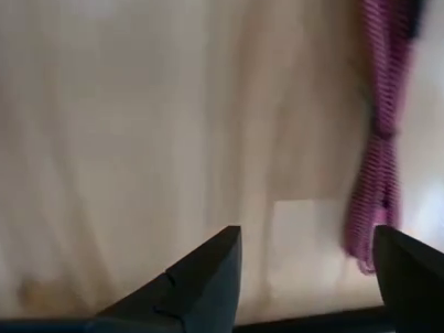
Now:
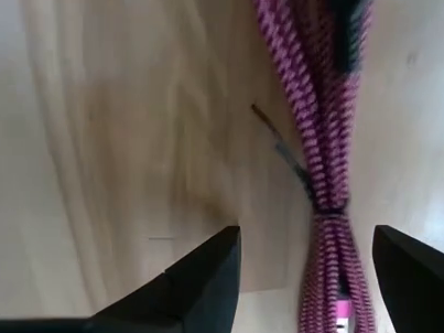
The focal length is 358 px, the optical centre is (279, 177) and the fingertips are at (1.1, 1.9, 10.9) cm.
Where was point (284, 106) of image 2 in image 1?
[368, 60]
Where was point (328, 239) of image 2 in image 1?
[378, 159]
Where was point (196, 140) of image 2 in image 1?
[302, 81]
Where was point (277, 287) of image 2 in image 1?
[331, 197]
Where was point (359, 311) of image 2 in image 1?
[391, 217]
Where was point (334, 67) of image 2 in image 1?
[405, 38]
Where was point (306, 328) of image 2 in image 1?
[350, 234]
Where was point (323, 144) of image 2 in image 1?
[390, 88]
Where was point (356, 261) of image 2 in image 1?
[396, 180]
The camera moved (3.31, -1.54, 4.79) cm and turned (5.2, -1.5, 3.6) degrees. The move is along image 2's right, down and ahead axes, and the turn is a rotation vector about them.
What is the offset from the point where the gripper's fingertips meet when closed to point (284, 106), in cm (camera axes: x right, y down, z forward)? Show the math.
Match in image 1: (368, 60)
Lens distortion: small
Without the rotation = (368, 60) rotated by (-5.2, 1.5, -3.6) degrees = (369, 89)
Parallax in x = 369 − 284 = 85 px
Pixels from centre = 369 − 279 = 90 px
Depth = (focal length × move right − pixels from centre × move ahead) ÷ parallax = (358 × 3.31 − 90 × 4.79) ÷ 85 = (1184.98 − 431.1) ÷ 85 = 753.88 ÷ 85 = 8.9 cm
Right of the camera = (x − centre x) × depth ÷ focal length = (284 − 279) × 8.9 ÷ 358 = 0.1 cm
Down from the camera = (y − centre y) × depth ÷ focal length = (106 − 177) × 8.9 ÷ 358 = -1.8 cm
From the fingertips = (right, down, depth) − fingertips = (0.1, -1.8, 8.9) − (1.1, 1.9, 10.9) = (-1.0, -3.7, -2.0) cm
Between the fingers? no
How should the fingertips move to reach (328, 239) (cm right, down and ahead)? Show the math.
Match in image 1: (378, 159)
Lens distortion: small
Without the rotation = (378, 159) rotated by (-5.2, 1.5, -3.6) degrees = (388, 185)
Parallax in x = 388 − 328 = 60 px
Pixels from centre = 388 − 279 = 109 px
Depth = (focal length × move right − pixels from centre × move ahead) ÷ parallax = (358 × 3.31 − 109 × 4.79) ÷ 60 = (1184.98 − 522.11) ÷ 60 = 662.87 ÷ 60 = 11.0 cm
Right of the camera = (x − centre x) × depth ÷ focal length = (328 − 279) × 11.0 ÷ 358 = 1.5 cm
Down from the camera = (y − centre y) × depth ÷ focal length = (239 − 177) × 11.0 ÷ 358 = 1.9 cm
From the fingertips = (right, down, depth) − fingertips = (1.5, 1.9, 11.0) − (1.1, 1.9, 10.9) = (0.4, 0.0, 0.1) cm
Between the fingers? yes
